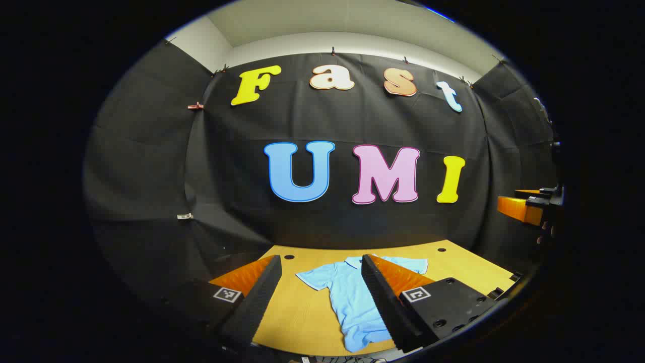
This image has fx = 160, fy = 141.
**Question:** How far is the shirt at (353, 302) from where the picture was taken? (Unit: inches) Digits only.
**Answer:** 15.0

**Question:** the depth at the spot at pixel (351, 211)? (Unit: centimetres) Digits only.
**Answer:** 76.1

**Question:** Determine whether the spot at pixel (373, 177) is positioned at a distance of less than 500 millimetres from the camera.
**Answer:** No

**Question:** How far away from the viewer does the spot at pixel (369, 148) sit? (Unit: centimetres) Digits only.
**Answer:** 73.2

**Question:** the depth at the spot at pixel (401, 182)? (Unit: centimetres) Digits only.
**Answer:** 74.9

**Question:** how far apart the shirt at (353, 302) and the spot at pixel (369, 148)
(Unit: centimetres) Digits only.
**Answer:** 71.8

